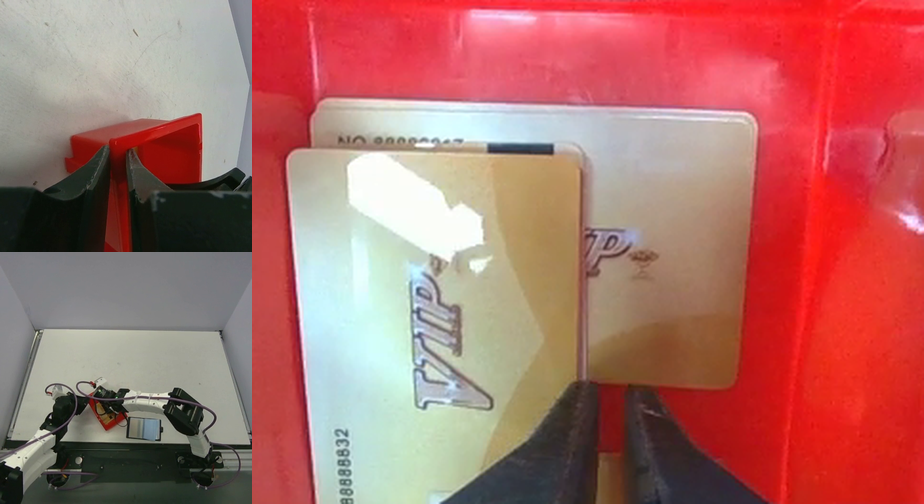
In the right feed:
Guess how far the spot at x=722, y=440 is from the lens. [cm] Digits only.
15.9
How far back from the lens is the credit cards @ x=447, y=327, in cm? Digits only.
15.8
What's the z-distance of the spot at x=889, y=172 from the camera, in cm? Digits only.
11.6
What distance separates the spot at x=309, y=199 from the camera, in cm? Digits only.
15.4
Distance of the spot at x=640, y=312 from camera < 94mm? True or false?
False.
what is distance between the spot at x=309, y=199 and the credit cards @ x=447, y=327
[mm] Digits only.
37
